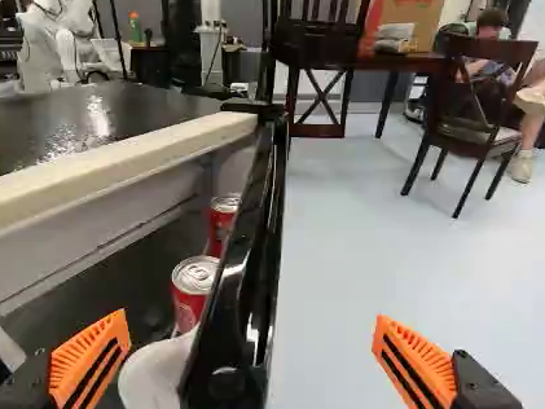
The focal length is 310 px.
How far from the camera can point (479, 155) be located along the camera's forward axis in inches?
71.09

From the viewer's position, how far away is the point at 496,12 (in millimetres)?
2916

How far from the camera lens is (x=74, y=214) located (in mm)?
361

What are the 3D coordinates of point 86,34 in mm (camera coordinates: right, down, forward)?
(-1337, -1208, 2323)

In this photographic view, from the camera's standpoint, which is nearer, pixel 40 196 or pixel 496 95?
pixel 40 196

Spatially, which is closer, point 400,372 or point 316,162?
point 400,372

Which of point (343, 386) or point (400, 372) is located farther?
point (343, 386)

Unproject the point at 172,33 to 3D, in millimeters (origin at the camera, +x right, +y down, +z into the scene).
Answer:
(-757, -1280, 2504)

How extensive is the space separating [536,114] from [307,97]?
2101mm

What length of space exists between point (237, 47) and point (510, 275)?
263.5 cm

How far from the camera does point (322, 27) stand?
6.546 ft

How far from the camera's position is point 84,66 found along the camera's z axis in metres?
2.335

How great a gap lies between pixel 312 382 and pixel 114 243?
79.3cm

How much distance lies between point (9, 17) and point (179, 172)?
234.75 inches

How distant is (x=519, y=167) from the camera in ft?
8.268

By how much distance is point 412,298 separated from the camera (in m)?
1.290

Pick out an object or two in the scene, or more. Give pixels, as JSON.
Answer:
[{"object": "dark chair", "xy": [475, 117]}, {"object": "partly open fridge door", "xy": [234, 329]}]

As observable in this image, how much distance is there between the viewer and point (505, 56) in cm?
159.1
